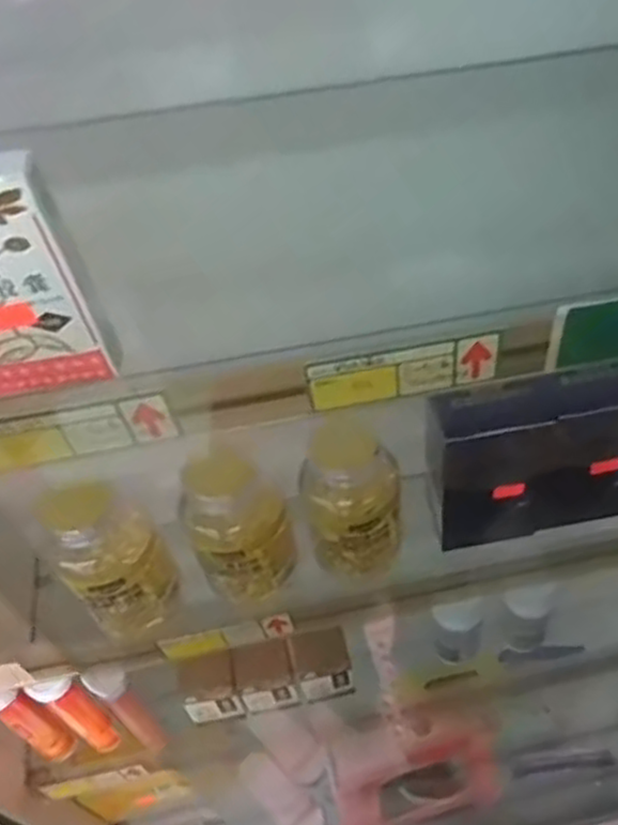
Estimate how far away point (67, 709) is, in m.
0.638
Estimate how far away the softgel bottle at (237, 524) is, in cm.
51.1
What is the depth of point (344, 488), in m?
0.491
